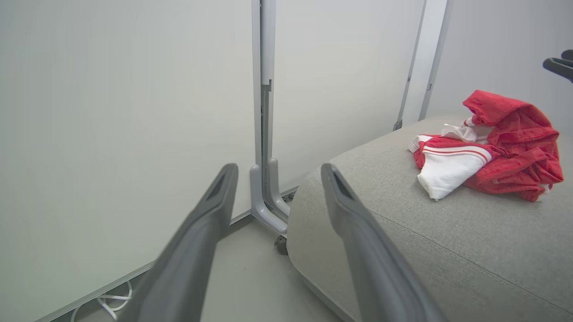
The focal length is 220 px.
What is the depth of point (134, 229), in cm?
50.1
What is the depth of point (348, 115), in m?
1.016
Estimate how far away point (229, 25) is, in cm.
51.7
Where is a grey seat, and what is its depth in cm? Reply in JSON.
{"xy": [484, 244], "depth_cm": 27.1}
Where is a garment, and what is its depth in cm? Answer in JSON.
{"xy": [508, 131], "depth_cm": 33.8}
